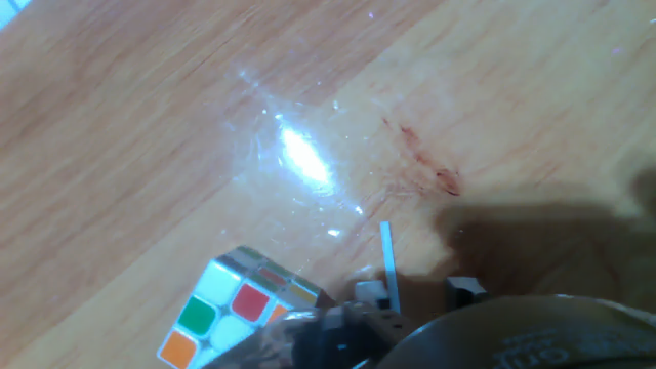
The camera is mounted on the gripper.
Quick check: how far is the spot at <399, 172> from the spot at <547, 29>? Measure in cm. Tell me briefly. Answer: The spot at <547, 29> lies at a distance from the spot at <399, 172> of about 13.6 cm.
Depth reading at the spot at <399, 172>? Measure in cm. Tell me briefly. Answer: The spot at <399, 172> lies at roughly 31.0 cm from the camera.
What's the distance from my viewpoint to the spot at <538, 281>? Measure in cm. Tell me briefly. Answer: The z-distance from the camera to the spot at <538, 281> is 31.1 cm.
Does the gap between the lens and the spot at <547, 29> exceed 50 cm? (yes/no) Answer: no
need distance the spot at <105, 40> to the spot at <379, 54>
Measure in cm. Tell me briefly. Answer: The distance of the spot at <105, 40> from the spot at <379, 54> is about 18.4 cm.
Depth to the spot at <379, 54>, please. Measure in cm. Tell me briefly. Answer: From the lens, the spot at <379, 54> is about 30.9 cm away.
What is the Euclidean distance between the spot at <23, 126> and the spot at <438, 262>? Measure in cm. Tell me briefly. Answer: The 3D distance between the spot at <23, 126> and the spot at <438, 262> comes to 29.3 cm.
